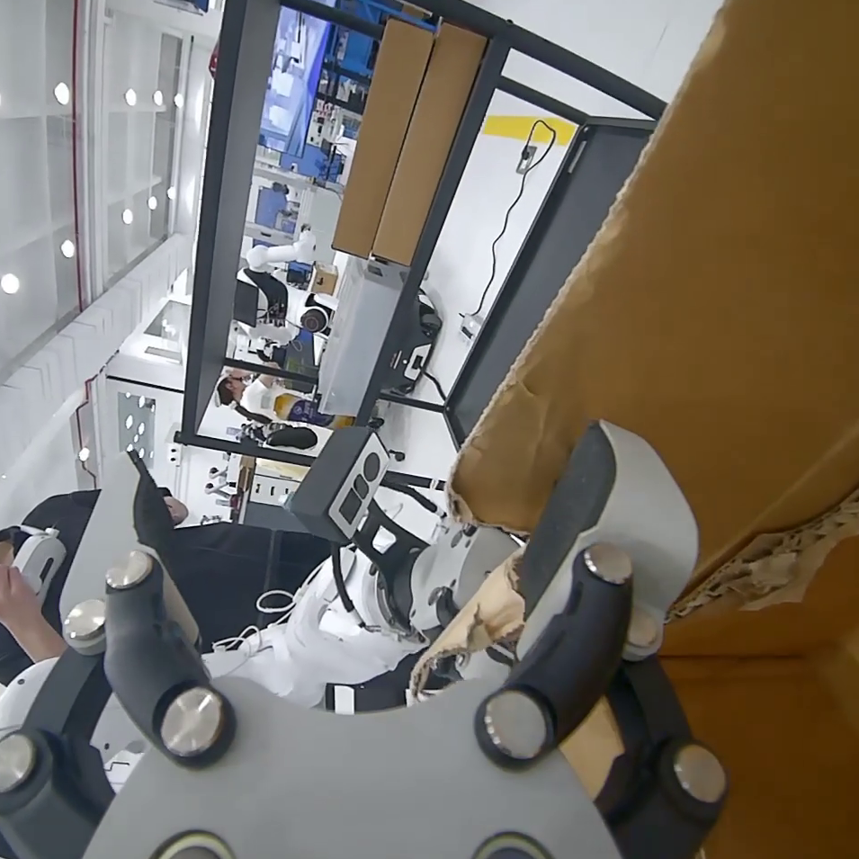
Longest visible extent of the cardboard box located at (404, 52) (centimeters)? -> Approx. 30.5 centimeters
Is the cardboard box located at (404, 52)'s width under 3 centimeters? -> Nope
